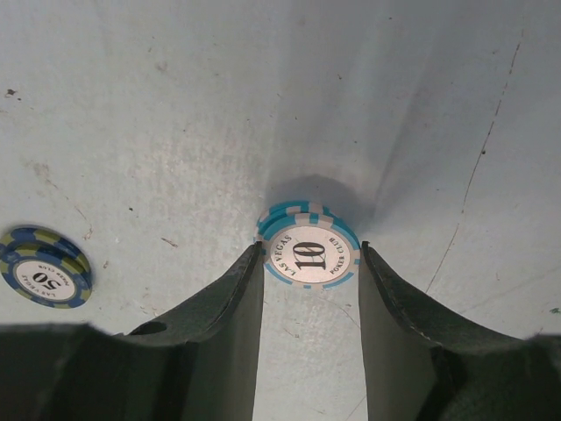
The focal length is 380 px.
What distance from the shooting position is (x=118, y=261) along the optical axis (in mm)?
183

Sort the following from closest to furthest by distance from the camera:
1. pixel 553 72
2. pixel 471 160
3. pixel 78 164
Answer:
pixel 553 72 → pixel 471 160 → pixel 78 164

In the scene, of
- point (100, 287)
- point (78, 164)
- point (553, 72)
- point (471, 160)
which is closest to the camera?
point (553, 72)

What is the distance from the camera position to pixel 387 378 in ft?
0.27

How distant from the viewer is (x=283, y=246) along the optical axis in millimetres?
150

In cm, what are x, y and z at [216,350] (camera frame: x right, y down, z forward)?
(-1.1, 2.4, 6.7)

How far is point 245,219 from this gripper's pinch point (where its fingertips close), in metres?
0.03

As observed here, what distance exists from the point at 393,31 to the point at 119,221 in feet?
0.43

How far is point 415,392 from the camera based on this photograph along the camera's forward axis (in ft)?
0.20

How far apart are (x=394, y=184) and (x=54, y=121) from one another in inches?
4.94

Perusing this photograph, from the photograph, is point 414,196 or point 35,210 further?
point 35,210

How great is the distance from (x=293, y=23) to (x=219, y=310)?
0.274 ft

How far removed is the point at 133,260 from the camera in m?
0.18

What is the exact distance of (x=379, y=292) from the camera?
0.309 feet

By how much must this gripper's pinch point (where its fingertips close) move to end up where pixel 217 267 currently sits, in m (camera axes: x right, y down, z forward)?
(-0.041, 0.010, 0.029)

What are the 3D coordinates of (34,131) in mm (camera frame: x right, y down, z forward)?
(-89, -29, 145)

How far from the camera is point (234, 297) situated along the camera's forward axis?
9.4 centimetres

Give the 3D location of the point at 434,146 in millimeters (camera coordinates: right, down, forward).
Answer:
(54, -23, 129)

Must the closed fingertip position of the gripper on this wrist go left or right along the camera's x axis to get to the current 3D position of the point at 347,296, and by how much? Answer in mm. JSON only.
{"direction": "right", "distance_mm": 20}

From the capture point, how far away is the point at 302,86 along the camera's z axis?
0.12 meters

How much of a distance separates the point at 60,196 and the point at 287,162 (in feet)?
0.32

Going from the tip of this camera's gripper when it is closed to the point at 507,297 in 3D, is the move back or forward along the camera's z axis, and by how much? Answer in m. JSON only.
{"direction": "forward", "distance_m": 0.019}

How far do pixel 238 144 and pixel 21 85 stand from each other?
0.245 feet

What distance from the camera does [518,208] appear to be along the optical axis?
0.14 metres

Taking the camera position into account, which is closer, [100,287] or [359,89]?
[359,89]

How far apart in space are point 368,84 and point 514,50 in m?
0.04
